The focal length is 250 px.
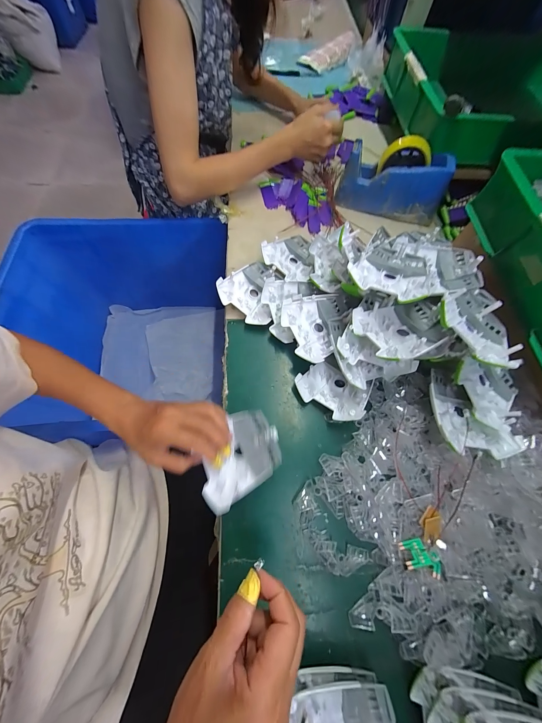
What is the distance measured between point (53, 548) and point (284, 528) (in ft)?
0.83

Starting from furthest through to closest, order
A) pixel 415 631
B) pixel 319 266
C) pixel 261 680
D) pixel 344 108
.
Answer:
pixel 344 108, pixel 319 266, pixel 415 631, pixel 261 680

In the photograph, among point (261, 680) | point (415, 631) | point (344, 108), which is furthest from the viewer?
point (344, 108)

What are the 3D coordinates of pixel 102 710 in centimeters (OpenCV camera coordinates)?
(-20.6, 42.7, 30.0)

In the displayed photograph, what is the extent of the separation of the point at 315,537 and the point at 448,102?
65.8 cm

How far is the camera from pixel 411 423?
1.075 ft

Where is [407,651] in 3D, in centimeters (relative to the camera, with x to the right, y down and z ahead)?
(14.4, 30.5, 25.9)

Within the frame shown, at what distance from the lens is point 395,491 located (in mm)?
301

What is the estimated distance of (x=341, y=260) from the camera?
41.5 cm

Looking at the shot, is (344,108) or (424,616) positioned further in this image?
(344,108)

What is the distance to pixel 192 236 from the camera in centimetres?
60.7

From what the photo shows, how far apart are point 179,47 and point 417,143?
40.6cm

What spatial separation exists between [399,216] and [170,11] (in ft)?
1.56

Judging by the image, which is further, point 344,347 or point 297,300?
point 297,300

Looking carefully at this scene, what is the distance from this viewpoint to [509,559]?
0.29 metres

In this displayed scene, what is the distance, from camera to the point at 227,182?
1.588 feet

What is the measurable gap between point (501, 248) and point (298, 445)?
1.318 feet

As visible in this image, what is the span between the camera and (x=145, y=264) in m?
0.69

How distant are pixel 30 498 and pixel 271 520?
0.25 metres

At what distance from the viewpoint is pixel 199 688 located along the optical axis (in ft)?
0.53

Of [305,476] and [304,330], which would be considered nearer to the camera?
[305,476]

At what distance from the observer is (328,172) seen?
1.864ft

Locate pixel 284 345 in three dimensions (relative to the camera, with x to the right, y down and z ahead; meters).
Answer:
(0.022, -0.026, 0.393)
